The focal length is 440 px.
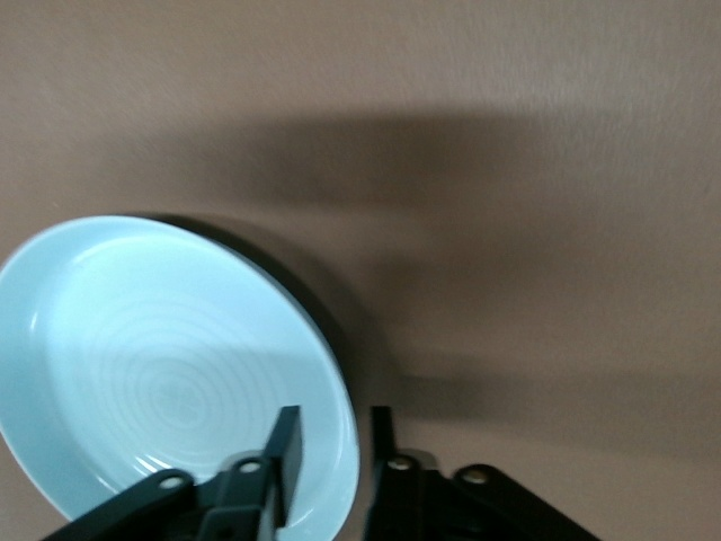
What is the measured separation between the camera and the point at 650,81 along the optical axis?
5.25 inches

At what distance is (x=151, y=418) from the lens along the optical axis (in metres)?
0.216

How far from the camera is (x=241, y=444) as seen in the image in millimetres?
208

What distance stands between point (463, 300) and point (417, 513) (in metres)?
0.090

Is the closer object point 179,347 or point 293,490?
point 293,490

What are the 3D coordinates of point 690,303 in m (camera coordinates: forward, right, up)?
(0.149, 0.113, -0.011)

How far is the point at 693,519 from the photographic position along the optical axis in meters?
0.171

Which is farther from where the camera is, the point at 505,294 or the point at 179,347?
the point at 179,347

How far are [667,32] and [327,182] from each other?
0.117 m

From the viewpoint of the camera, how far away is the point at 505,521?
0.305 feet

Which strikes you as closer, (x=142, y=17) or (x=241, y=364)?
(x=142, y=17)

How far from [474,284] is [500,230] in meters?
0.022

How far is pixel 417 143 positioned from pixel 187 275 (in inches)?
4.35

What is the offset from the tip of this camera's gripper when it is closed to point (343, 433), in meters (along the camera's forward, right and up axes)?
(0.025, 0.002, -0.010)

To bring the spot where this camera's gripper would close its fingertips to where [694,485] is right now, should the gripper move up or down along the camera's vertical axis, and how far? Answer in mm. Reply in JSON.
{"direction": "down", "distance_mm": 22}

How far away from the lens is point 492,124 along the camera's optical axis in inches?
5.78

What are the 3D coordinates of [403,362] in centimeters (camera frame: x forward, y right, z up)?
(17.9, 1.7, -3.7)

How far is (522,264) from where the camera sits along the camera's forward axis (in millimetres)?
158

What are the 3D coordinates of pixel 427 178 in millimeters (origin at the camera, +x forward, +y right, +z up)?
(157, 23, 34)

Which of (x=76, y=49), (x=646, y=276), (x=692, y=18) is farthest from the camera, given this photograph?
(x=76, y=49)

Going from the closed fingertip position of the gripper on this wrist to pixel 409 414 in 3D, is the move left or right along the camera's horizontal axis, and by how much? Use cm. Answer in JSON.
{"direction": "right", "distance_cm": 3.0}

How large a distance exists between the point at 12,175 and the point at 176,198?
8.3 cm

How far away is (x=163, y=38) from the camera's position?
163 millimetres

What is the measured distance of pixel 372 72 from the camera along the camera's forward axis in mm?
150

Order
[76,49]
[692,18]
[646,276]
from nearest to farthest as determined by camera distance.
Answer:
[692,18]
[646,276]
[76,49]

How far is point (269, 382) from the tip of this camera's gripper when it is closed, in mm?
44

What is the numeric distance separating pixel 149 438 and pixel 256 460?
5.20 inches
